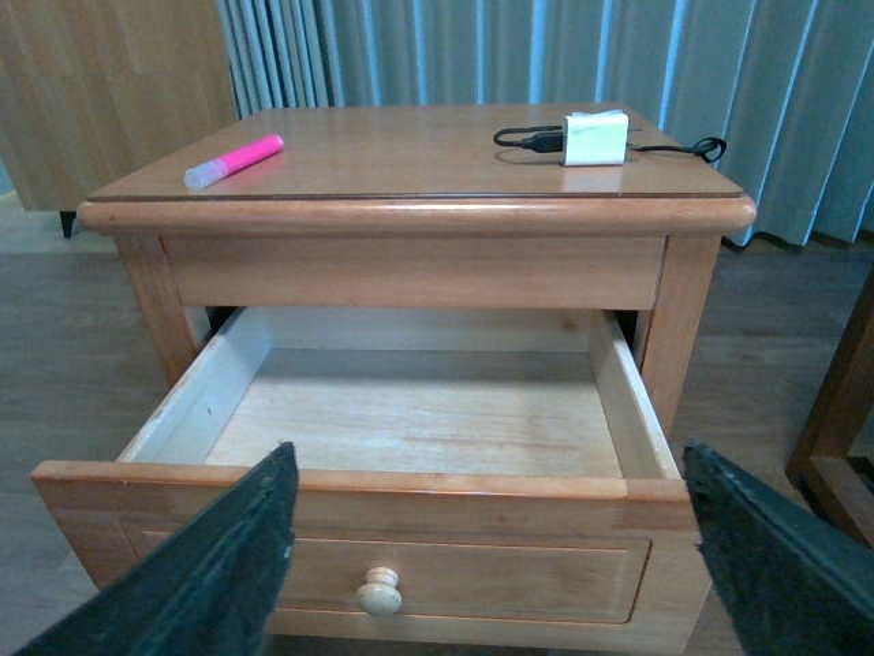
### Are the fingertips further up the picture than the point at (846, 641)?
yes

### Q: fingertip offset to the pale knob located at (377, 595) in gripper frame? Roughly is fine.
4 cm to the left, 20 cm down, 11 cm forward

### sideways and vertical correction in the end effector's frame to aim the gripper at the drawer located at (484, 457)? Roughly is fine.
3 cm to the right, 23 cm down

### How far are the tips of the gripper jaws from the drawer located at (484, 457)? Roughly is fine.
34 cm

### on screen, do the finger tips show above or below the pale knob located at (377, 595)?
above

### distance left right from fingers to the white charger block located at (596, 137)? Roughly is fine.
11 cm to the right

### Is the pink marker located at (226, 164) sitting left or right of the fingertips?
left

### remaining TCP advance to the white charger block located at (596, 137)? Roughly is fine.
37 cm

